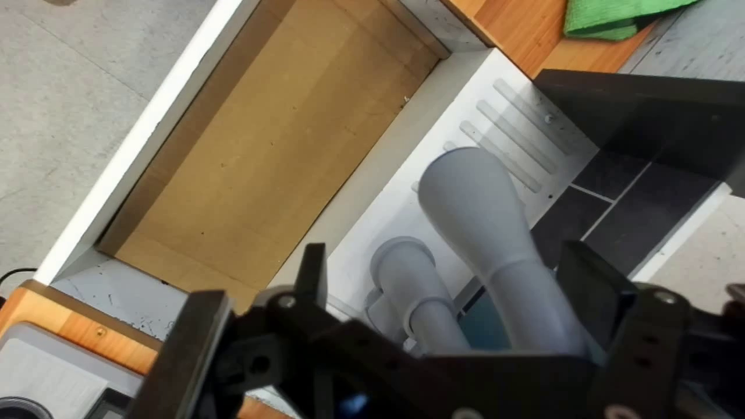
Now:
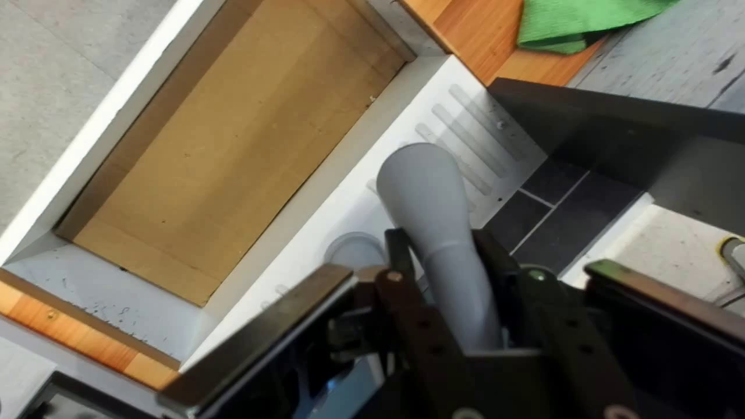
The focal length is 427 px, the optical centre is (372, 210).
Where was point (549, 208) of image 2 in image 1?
[609, 204]
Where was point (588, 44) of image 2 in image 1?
[639, 29]
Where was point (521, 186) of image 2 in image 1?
[573, 181]
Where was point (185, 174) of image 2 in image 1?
[222, 185]
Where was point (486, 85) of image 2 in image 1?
[532, 78]
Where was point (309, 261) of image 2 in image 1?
[355, 267]
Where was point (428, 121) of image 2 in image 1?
[473, 118]
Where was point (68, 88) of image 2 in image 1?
[95, 105]
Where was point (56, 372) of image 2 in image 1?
[107, 389]
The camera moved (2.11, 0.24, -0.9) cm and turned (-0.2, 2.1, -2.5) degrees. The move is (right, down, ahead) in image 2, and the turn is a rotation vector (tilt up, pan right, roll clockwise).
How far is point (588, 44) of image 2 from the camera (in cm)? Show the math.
Same point in image 1: (639, 29)
Lens distortion: small
With the camera's turn undone = (639, 29) rotated by (0.2, -2.1, 2.5) degrees = (626, 43)
Disparity in x = 626 - 588 = 38 px
Pixels from centre = 626 - 372 = 254 px
Depth = (focal length * move right - pixels from centre * move ahead) / disparity = (427 * 2.11 - 254 * (-0.9)) / 38 = (900.97 - (-228.6)) / 38 = 1129.57 / 38 = 29.7 cm
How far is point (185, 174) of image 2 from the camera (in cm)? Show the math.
Same point in image 1: (222, 185)
Lens distortion: small
With the camera's turn undone = (222, 185) rotated by (0.2, -2.1, 2.5) degrees = (205, 176)
Disparity in x = 205 - 185 = 20 px
Pixels from centre = 205 - 372 = -167 px
Depth = (focal length * move right - pixels from centre * move ahead) / disparity = (427 * 2.11 - (-167) * (-0.9)) / 20 = (900.97 - 150.3) / 20 = 750.67 / 20 = 37.5 cm
